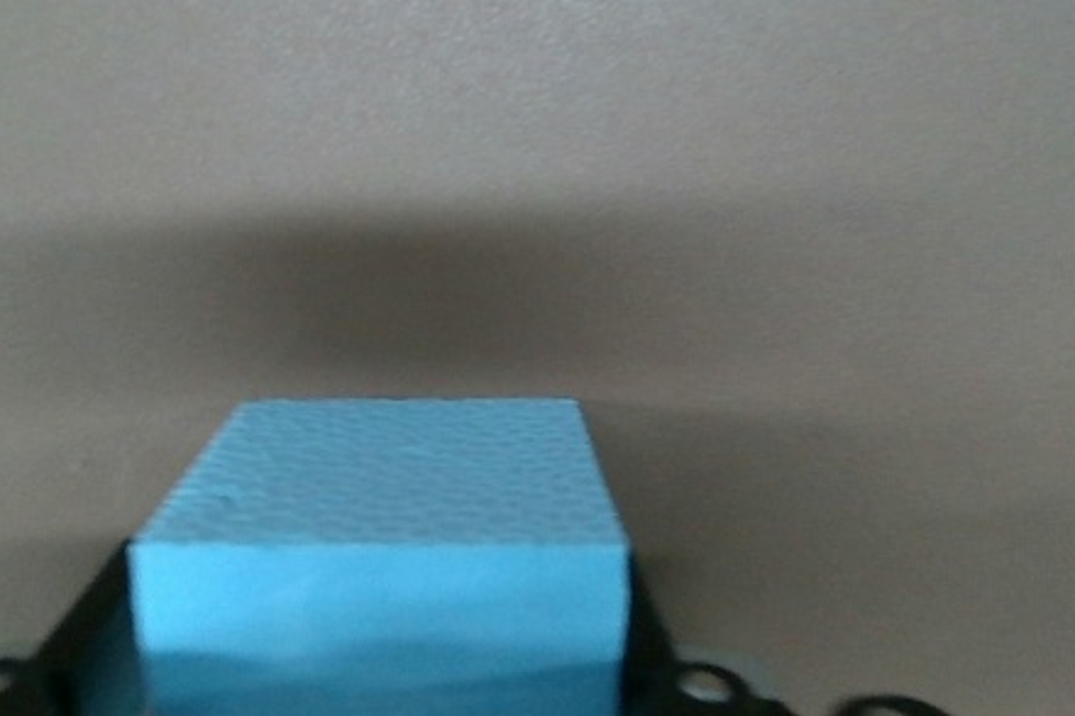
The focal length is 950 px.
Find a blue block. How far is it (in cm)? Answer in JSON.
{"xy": [382, 585], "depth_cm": 11.5}
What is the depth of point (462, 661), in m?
0.116
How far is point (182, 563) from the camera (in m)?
0.114
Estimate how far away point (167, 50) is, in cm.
15.2
